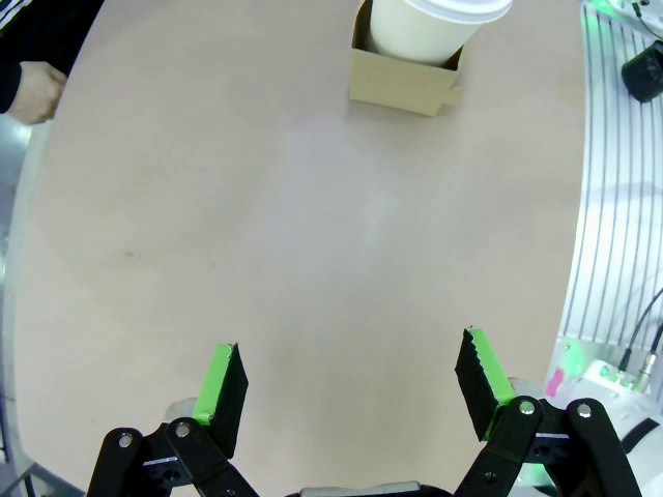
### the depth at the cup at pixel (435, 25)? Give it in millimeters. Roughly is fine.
Approx. 184 millimeters

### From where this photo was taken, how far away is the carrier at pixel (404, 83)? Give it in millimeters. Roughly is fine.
Approx. 278 millimeters

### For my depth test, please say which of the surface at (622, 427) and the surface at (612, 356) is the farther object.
The surface at (612, 356)

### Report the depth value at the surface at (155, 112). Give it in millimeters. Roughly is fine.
Approx. 346 millimeters

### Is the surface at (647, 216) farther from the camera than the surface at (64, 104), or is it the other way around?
The surface at (647, 216)

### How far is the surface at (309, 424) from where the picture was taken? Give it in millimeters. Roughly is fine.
Approx. 335 millimeters

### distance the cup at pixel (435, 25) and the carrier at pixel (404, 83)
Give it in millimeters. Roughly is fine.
Approx. 94 millimeters

